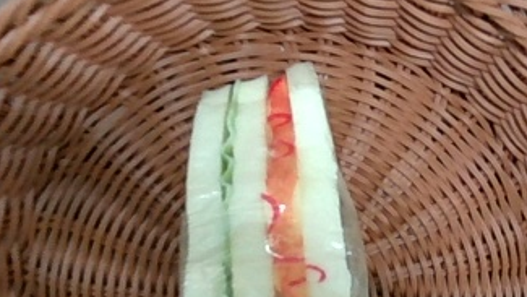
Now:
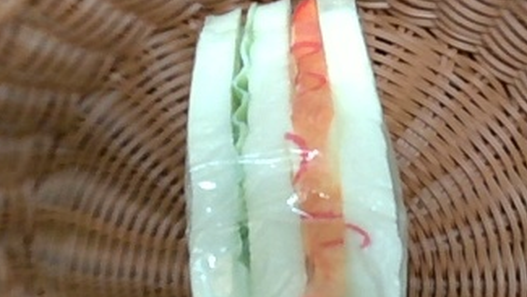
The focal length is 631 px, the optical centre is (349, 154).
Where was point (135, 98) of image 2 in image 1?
[142, 115]
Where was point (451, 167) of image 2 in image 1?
[439, 198]
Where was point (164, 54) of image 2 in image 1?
[174, 75]
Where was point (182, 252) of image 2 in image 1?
[177, 269]
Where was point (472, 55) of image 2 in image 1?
[464, 96]
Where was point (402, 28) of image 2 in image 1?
[401, 66]
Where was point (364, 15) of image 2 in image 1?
[366, 51]
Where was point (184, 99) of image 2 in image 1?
[188, 123]
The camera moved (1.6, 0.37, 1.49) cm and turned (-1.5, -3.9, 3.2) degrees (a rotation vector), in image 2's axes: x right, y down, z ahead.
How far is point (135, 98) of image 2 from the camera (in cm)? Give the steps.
Same point in image 1: (142, 115)
Lens distortion: small
With the camera's turn undone = (142, 115) rotated by (1.5, 3.9, -3.2) degrees = (186, 110)
Parallax in x = 186 - 135 = 51 px
Pixels from centre = 186 - 349 = -163 px
Depth = (focal length * move right - pixels from centre * move ahead) / parallax = (631 * 1.6 - (-163) * 1.49) / 51 = (1009.6 - (-242.87)) / 51 = 1252.47 / 51 = 24.6 cm
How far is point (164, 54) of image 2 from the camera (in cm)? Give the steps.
Same point in image 1: (174, 75)
Lens distortion: small
With the camera's turn undone = (174, 75) rotated by (1.5, 3.9, -3.2) degrees = (214, 68)
Parallax in x = 214 - 164 = 50 px
Pixels from centre = 214 - 349 = -135 px
Depth = (focal length * move right - pixels from centre * move ahead) / parallax = (631 * 1.6 - (-135) * 1.49) / 50 = (1009.6 - (-201.15)) / 50 = 1210.75 / 50 = 24.2 cm
